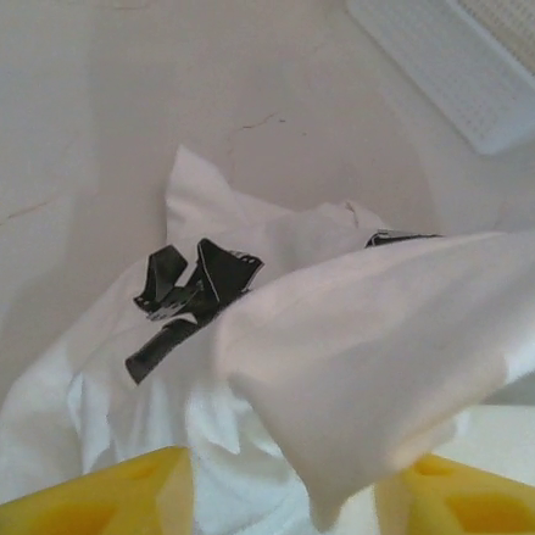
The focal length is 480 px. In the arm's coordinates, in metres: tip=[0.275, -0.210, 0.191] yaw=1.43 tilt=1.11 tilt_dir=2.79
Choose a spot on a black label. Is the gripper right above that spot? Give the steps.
Black label: at (190, 286)
Going straight down, the gripper lands at: (284, 470)
Offset right in the image ≈ 0.001 m
Offset up in the image ≈ 0.142 m
Image right, in the arm's axes = (cos(yaw), sin(yaw)) = (cos(1.43), sin(1.43)) = (0.140, 0.990)
Image up, in the arm's axes = (-sin(yaw), cos(yaw)) = (-0.990, 0.140)
Move = offset right × image right + offset up × image up = 0.001 × (0.140, 0.990) + 0.142 × (-0.990, 0.140) = (-0.140, 0.021) m
Goal = tip + move = (0.275, -0.210) + (-0.140, 0.021) = (0.135, -0.189) m
Distance to move = √((-0.140)² + 0.021²) = 0.142 m
Lined up (within 0.02 m)? 0.142 ≥ 0.02, so no
